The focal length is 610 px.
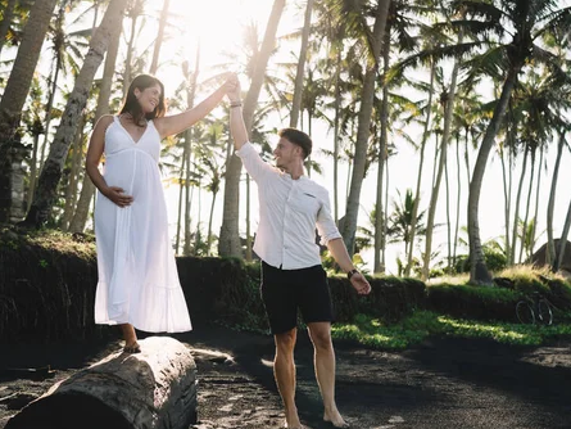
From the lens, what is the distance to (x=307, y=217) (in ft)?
13.4

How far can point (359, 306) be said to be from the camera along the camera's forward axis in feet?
45.5

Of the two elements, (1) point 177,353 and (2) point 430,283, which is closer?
(1) point 177,353

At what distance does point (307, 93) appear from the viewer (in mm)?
29589

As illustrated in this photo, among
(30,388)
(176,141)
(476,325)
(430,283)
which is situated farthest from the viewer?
(176,141)

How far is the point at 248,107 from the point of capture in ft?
47.7

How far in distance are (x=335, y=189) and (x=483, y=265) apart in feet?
37.0

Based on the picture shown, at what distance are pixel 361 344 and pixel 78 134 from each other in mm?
19813

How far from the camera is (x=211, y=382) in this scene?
6.20 metres

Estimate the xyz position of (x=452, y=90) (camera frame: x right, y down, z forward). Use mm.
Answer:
(6514, -4841, 23873)

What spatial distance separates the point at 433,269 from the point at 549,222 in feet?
35.1

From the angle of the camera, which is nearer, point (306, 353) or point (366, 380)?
point (366, 380)

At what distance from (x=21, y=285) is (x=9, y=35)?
736 inches

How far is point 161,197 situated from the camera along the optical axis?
3.89m

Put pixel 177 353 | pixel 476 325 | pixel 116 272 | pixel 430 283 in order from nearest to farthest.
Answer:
pixel 116 272 < pixel 177 353 < pixel 476 325 < pixel 430 283

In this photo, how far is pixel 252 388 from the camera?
592cm

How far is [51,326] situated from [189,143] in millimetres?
21269

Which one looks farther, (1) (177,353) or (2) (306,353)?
(2) (306,353)

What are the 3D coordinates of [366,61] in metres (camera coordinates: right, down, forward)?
(2.47, -4.70, 18.64)

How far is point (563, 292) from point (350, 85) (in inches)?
530

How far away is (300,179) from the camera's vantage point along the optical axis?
4.13 metres

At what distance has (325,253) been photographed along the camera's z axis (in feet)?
84.9

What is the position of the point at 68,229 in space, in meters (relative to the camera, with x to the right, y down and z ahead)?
(-6.09, 0.41, 16.99)
